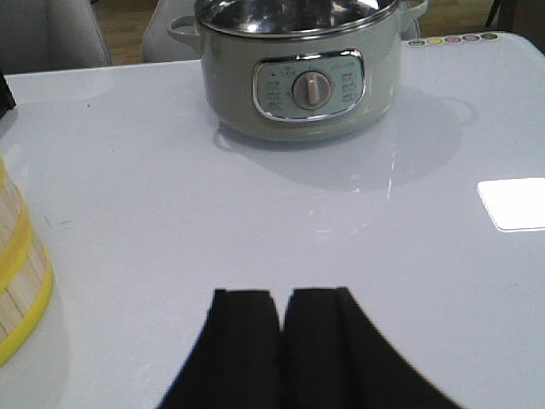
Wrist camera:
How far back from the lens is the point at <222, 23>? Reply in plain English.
The range from the camera to the point at <222, 23> is 60.1 centimeters.
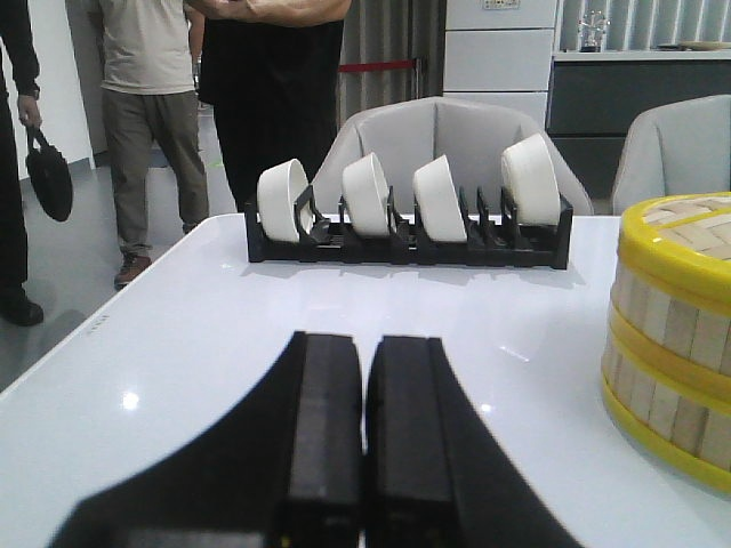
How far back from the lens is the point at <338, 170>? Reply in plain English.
The range from the camera to the point at <338, 170> is 99.5 centimeters.
